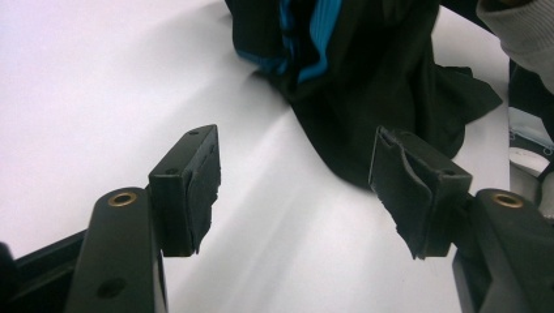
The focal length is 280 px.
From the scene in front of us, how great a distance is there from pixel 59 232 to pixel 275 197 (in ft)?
0.391

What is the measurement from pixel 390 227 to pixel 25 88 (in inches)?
10.38

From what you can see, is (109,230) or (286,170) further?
(286,170)

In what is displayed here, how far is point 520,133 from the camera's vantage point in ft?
2.345

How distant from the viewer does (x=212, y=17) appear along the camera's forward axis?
0.939 feet

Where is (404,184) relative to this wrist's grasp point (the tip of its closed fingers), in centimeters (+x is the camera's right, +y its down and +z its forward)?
(2.9, 0.7, -2.4)

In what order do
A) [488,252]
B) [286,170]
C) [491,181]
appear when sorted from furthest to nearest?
[491,181], [286,170], [488,252]

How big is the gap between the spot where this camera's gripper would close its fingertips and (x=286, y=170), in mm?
92

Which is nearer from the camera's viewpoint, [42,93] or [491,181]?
[42,93]

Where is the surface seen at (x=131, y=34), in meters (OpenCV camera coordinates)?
(-0.125, -0.105, 0.242)

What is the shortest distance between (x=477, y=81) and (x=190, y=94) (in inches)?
12.56

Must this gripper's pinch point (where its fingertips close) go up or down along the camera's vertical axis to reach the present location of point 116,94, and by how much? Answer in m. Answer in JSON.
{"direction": "up", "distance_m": 0.047}

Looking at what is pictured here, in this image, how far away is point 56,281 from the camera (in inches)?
2.37

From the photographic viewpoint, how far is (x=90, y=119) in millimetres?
186

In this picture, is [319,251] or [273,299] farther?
[319,251]

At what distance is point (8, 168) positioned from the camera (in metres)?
0.155

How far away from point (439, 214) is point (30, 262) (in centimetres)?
9.9

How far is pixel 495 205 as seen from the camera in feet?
0.224

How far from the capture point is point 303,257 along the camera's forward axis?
17.0cm

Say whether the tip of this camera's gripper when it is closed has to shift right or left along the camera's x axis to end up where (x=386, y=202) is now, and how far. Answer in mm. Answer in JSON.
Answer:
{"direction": "right", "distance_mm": 28}

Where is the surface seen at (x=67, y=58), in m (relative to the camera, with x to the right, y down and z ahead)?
(-0.157, -0.074, 0.210)

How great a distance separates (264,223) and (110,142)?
111mm

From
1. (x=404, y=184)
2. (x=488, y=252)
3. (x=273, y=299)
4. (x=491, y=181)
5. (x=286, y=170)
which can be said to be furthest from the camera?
(x=491, y=181)

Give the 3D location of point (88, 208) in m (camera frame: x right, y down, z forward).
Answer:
(-0.104, 0.028, 0.154)

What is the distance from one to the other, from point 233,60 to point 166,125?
96 millimetres

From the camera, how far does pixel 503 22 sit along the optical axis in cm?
26.6

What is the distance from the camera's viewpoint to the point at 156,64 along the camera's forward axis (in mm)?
229
